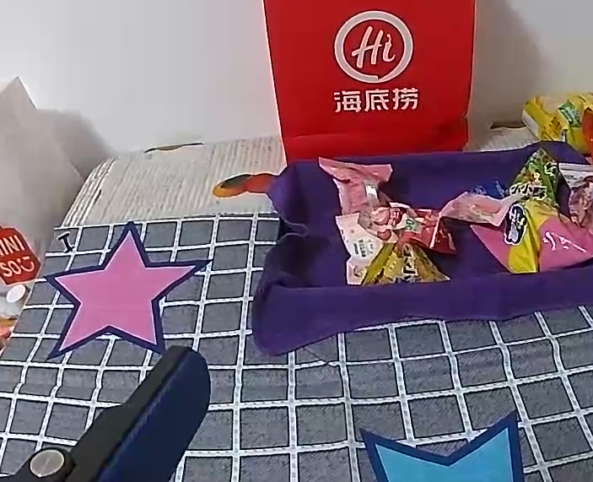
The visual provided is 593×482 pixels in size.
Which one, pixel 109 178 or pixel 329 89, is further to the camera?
pixel 109 178

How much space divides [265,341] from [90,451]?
349mm

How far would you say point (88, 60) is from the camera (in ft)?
2.169

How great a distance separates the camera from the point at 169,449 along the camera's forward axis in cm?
9.6

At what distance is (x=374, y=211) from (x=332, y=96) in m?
0.165

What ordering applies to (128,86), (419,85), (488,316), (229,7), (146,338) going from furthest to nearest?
(128,86), (229,7), (419,85), (146,338), (488,316)

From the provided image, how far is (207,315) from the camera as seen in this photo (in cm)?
47.1

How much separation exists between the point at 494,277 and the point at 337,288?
13.1cm

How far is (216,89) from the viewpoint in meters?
0.691

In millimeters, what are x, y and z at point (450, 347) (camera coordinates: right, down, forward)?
(123, 88, 402)

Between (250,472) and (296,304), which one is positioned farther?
(296,304)

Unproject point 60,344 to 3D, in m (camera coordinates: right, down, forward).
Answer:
(-0.233, 0.100, 0.460)

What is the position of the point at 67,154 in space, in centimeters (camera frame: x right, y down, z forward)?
(-36.6, -12.5, 75.3)

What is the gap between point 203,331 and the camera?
1.501 ft

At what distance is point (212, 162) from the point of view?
0.685 meters

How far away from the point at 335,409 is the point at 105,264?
307 mm

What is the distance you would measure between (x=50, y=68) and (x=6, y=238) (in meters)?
0.243

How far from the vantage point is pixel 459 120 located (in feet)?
1.908

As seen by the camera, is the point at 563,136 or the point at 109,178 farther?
the point at 109,178

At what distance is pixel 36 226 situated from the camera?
0.651m

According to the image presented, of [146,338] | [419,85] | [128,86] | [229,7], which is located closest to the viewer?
[146,338]

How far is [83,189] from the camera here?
0.678m

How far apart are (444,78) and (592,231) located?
239 millimetres
